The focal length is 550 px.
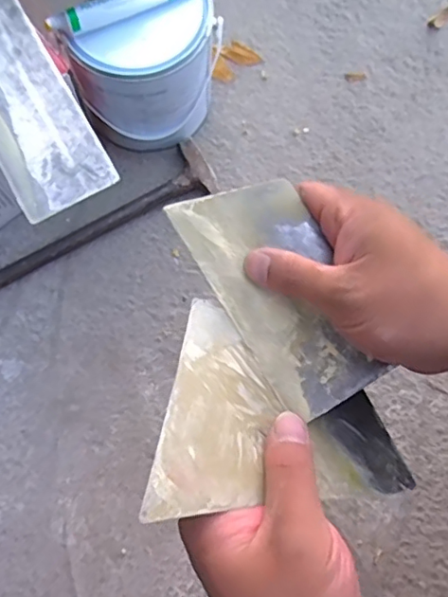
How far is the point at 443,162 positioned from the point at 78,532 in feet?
1.95

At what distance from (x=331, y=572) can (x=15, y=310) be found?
0.49 meters

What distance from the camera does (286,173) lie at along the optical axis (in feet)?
2.26

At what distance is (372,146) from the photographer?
68.7cm

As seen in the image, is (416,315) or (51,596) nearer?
(416,315)

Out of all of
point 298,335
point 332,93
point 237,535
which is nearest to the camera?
point 237,535

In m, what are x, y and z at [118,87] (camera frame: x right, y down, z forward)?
(-0.109, -0.218, 0.551)

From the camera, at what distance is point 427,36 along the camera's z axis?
72.3cm

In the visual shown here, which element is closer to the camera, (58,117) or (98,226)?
(58,117)

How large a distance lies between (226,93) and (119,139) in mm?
155

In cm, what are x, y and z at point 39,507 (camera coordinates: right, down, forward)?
(-19.3, 21.7, 59.0)

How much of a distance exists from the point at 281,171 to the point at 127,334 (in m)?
0.28

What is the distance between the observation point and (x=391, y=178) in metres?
0.69

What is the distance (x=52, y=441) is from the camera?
607mm

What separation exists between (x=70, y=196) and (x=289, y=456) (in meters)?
0.31

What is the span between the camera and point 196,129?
67.8 cm

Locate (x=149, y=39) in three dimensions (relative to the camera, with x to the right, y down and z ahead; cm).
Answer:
(-7.5, -26.1, 53.4)

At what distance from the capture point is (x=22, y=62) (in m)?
0.50

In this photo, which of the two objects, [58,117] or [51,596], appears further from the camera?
[51,596]

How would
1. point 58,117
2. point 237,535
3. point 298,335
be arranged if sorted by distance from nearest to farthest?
point 237,535 < point 298,335 < point 58,117

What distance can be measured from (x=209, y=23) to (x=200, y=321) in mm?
394

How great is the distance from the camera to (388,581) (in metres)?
0.60

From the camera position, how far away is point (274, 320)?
0.32 meters
